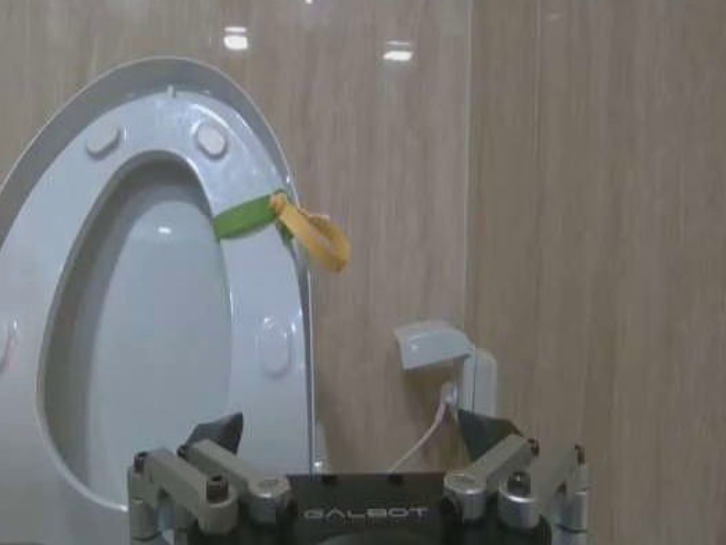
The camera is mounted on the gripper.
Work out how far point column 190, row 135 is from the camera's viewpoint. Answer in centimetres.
About 53.4 cm
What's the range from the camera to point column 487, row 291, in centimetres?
About 80.0 cm
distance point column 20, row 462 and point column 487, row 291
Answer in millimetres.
About 690 mm
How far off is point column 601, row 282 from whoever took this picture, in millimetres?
About 494 mm
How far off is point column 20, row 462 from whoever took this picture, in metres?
About 0.412 m
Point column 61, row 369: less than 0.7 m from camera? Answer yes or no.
Yes
